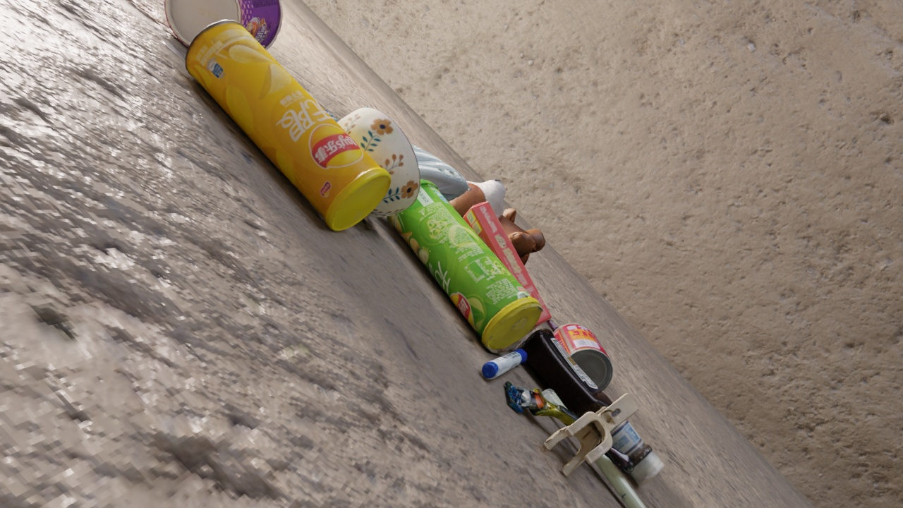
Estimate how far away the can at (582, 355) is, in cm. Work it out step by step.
Opposite edges: (558, 326), (609, 384)
True span ≈ 9.9 cm
Span in the image = √((609 − 558)² + (384 − 326)²) = 77 px
Focal length ≈ 650 px
Distance from the camera = focal length × true span / span in the image = 650 × 9.9 / 77 = 83.6 cm
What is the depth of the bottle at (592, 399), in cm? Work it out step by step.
Opposite edges: (529, 336), (652, 478)
True span ≈ 21.0 cm
Span in the image = √((652 − 529)² + (478 − 336)²) = 188 px
Distance from the camera = focal length × true span / span in the image = 650 × 21.0 / 188 = 72.6 cm
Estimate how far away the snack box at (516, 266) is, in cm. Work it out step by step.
Opposite edges: (472, 205), (549, 320)
True span ≈ 15.9 cm
Span in the image = √((549 − 472)² + (320 − 205)²) = 138 px
Distance from the camera = focal length × true span / span in the image = 650 × 15.9 / 138 = 74.9 cm
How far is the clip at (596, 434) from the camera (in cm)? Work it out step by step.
Opposite edges: (544, 449), (632, 396)
True span ≈ 9.0 cm
Span in the image = √((632 − 544)² + (449 − 396)²) = 103 px
Distance from the camera = focal length × true span / span in the image = 650 × 9.0 / 103 = 56.8 cm
